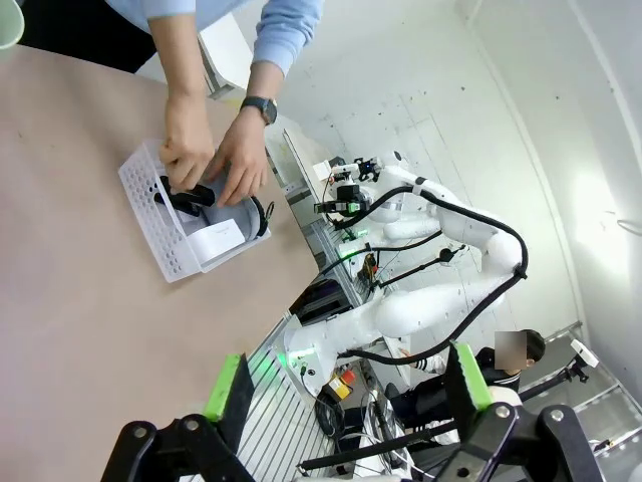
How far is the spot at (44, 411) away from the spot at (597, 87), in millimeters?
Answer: 2737
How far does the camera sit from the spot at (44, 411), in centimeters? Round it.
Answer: 25
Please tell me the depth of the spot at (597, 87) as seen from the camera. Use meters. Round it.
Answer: 1.68
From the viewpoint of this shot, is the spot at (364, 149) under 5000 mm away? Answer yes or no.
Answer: Yes
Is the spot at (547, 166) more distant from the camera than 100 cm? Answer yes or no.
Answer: Yes
